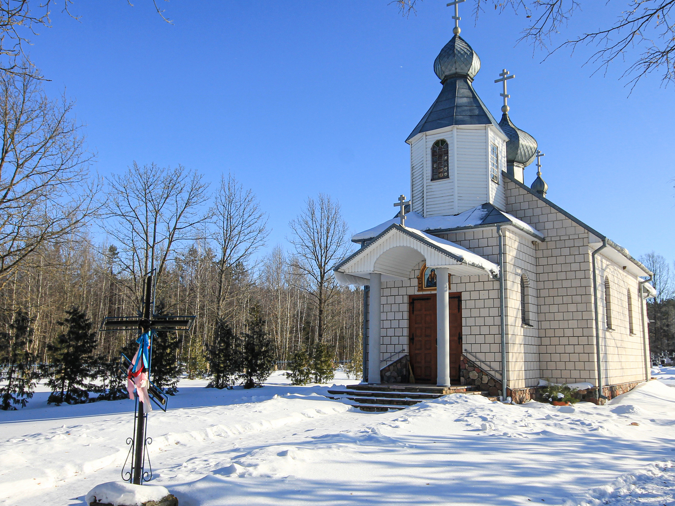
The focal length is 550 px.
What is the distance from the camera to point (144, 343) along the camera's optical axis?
5.17 metres

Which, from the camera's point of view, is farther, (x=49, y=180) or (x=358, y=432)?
(x=49, y=180)

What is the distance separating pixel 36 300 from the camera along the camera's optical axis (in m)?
34.5

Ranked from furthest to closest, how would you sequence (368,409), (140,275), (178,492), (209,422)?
(140,275) > (368,409) > (209,422) > (178,492)

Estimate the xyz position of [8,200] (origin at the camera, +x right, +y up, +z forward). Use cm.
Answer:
(-1046, 168, 1717)

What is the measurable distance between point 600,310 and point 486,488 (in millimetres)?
11662

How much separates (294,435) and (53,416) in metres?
6.99

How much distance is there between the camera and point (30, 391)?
1572 cm

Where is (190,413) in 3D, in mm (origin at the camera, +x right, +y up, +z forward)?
(-3116, -3384, 11760)

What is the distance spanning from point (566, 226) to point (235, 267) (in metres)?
20.3

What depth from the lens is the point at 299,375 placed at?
855 inches

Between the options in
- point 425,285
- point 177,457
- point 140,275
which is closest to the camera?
point 177,457

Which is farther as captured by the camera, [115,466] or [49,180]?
[49,180]

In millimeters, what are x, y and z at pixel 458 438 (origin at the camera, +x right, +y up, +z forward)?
(1808, -2774, 8458)

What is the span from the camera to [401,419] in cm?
990

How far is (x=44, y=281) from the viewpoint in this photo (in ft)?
119

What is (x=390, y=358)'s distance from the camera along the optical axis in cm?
1555

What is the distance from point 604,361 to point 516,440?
29.8 ft

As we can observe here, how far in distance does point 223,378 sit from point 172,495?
1527 centimetres

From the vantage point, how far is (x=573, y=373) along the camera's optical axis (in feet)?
50.9

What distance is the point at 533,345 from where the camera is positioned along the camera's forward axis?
1570 cm

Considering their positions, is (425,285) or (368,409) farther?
(425,285)

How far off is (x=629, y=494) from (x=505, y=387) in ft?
23.9
